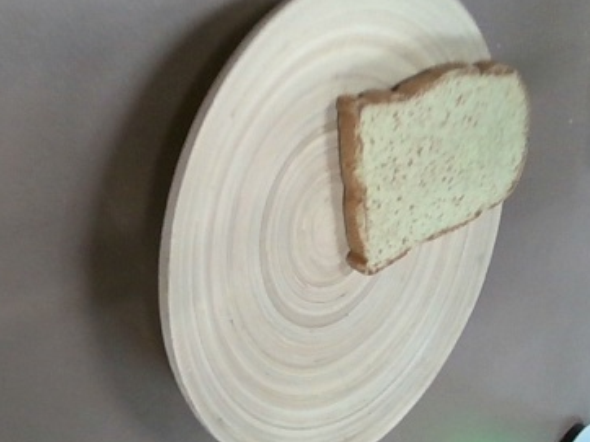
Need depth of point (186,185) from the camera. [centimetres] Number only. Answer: 28.4
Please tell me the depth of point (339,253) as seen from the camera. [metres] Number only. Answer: 0.419
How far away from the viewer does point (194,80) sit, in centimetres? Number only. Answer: 32.5
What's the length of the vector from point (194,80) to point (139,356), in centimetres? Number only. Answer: 15.0
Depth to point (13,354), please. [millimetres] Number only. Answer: 280
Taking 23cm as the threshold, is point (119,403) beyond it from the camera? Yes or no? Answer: yes
